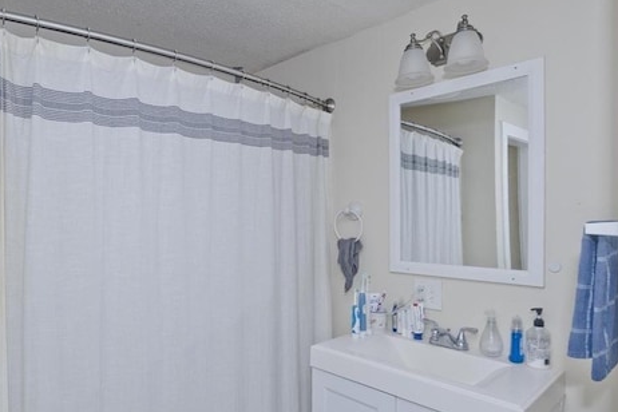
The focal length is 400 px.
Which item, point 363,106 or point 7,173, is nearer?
point 7,173

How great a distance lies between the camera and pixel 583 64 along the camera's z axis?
152 cm

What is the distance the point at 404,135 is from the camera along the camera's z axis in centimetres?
200

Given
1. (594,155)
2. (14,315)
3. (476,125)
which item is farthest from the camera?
(476,125)

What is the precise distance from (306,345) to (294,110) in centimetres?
120

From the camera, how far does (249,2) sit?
185cm

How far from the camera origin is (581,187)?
151 cm

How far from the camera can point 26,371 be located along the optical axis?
117cm

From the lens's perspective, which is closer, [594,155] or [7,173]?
[7,173]

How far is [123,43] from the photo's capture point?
1408mm

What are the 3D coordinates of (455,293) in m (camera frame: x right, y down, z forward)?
(0.63, 0.38, 1.78)

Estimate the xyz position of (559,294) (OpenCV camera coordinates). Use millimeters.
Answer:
(906, 328, 1523)

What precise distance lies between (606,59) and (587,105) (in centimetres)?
15

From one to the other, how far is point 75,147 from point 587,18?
5.93 feet

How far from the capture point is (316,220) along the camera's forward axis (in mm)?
2150

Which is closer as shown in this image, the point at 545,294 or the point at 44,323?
the point at 44,323

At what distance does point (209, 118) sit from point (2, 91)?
0.70 metres

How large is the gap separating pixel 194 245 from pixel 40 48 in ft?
2.72

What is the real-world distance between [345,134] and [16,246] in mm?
1602

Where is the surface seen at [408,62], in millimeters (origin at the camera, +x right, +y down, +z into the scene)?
(417, -607, 1794)

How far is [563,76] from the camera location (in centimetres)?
156

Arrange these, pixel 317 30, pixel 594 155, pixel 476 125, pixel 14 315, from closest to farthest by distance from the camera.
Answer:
pixel 14 315 → pixel 594 155 → pixel 476 125 → pixel 317 30

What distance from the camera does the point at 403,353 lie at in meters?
1.79
